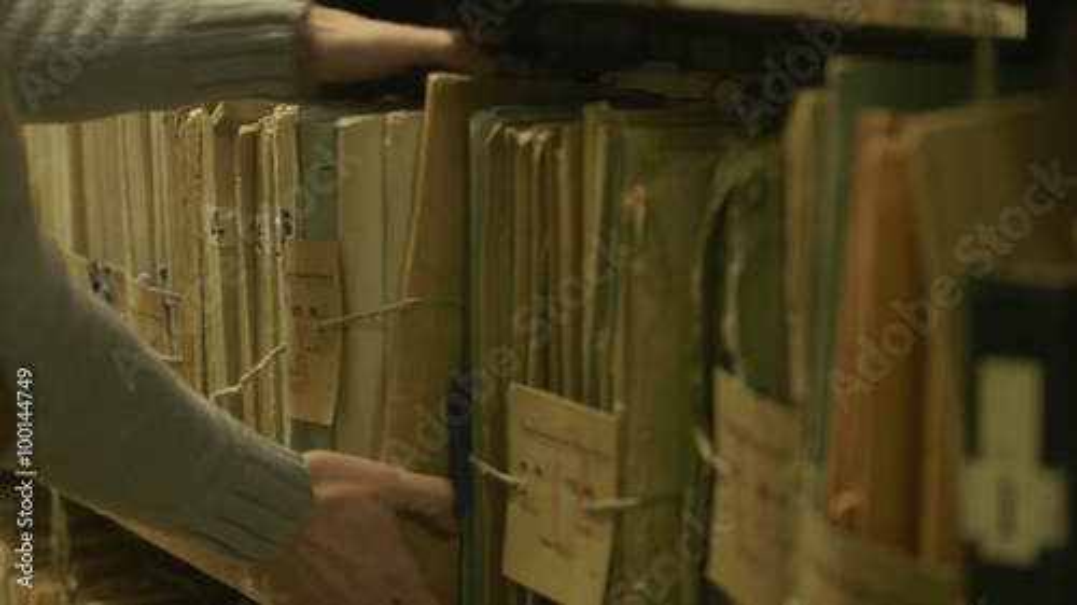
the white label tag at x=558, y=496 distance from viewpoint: 136 cm
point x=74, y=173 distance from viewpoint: 193 cm
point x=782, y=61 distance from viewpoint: 165 cm
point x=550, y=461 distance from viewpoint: 137 cm
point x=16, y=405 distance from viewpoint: 138 cm
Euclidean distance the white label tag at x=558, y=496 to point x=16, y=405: 33 cm
